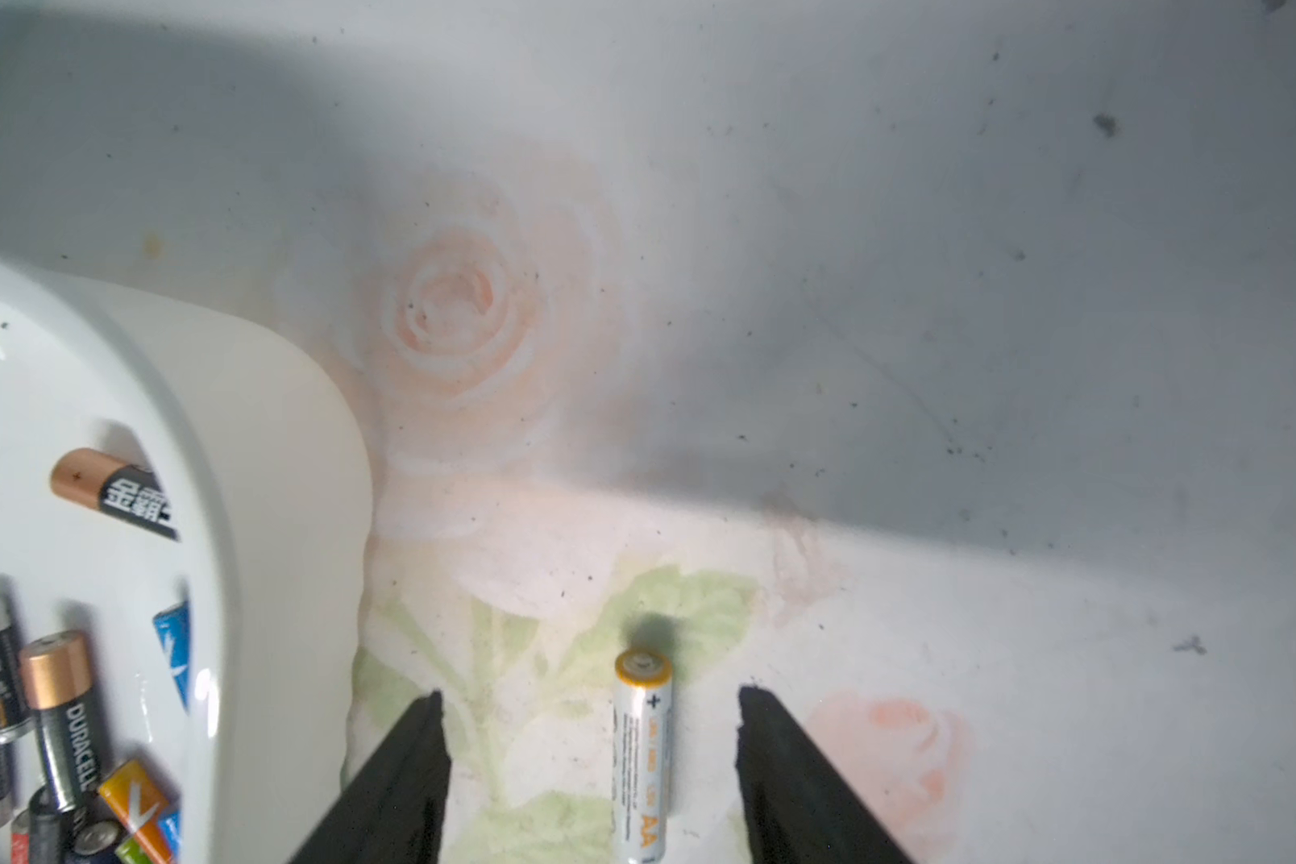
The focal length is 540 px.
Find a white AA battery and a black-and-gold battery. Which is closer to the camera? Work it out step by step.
White AA battery: at (643, 672), depth: about 13.3 cm
Black-and-gold battery: at (57, 668), depth: about 16.4 cm
Depths: 13.3 < 16.4
Closer to the camera: white AA battery
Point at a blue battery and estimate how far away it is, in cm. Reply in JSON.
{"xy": [170, 621], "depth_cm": 15.6}
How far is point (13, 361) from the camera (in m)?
0.164
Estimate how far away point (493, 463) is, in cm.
14.2
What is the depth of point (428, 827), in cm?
8.0
